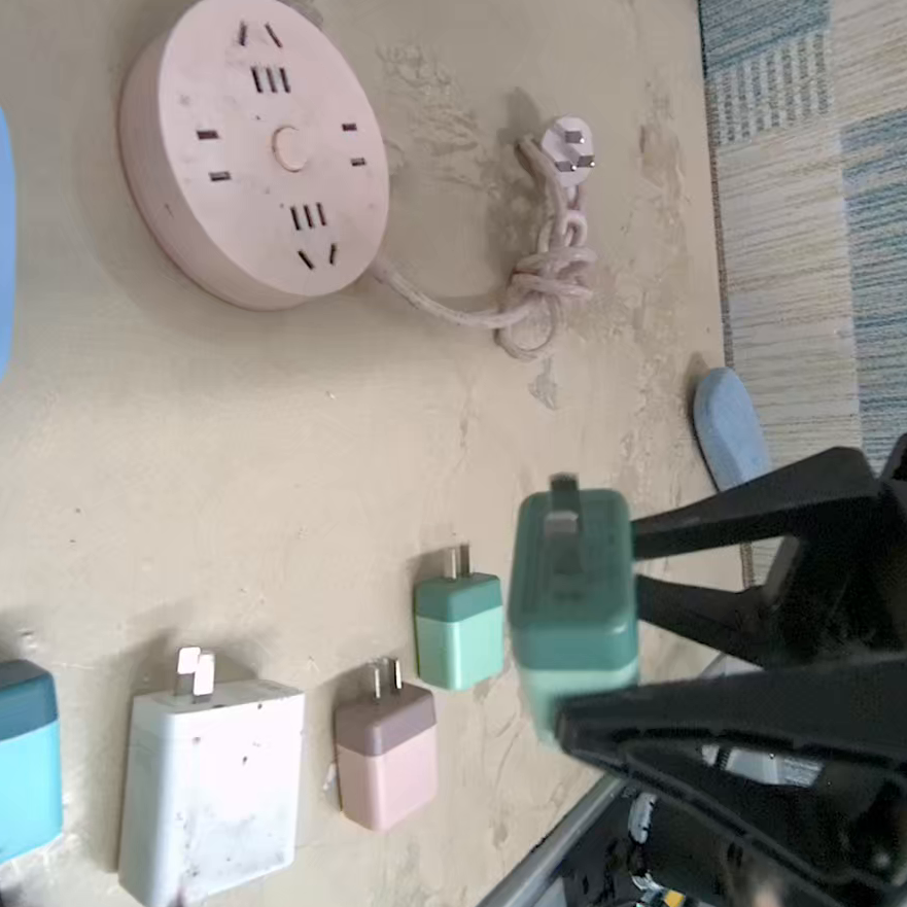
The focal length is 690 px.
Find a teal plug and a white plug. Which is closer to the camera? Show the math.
Teal plug: at (457, 603), depth: about 32.1 cm
White plug: at (566, 144), depth: about 40.7 cm
Depths: 32.1 < 40.7
Closer to the camera: teal plug
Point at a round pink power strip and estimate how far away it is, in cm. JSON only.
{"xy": [251, 144], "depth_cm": 23.9}
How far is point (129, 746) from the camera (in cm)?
23.0
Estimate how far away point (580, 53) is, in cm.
42.8
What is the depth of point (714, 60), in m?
0.658
